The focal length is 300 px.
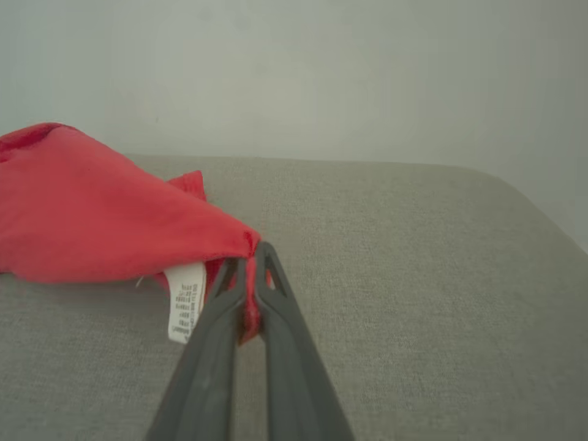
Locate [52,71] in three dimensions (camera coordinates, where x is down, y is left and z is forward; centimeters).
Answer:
(-25.0, 40.0, 44.5)

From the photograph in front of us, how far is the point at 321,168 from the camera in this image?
373 mm

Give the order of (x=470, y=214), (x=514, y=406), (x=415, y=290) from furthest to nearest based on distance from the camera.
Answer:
(x=470, y=214), (x=415, y=290), (x=514, y=406)

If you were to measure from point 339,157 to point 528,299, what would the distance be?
0.375 meters

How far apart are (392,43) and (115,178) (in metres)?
0.438

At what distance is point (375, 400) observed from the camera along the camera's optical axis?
6.73 inches

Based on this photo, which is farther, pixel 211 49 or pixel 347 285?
pixel 211 49

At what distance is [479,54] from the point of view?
1.508ft

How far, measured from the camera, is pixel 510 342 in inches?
8.25

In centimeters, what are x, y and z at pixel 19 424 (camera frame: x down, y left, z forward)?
(10.8, 14.5, 13.6)

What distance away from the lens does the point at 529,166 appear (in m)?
0.580

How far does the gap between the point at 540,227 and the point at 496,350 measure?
0.194 meters

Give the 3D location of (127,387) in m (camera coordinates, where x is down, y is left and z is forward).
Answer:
(0.094, 0.093, 0.157)

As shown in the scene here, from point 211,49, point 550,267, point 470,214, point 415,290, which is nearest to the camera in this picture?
point 415,290

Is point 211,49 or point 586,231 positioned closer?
point 211,49

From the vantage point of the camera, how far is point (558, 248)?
0.304 m

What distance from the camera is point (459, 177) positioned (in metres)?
0.399

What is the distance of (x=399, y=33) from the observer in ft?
1.440

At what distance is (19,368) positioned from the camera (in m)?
0.154

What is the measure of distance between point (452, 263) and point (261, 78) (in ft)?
1.248

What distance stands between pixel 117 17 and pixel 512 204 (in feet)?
1.907

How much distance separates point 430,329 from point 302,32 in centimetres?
41.9

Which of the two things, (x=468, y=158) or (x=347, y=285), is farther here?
(x=468, y=158)
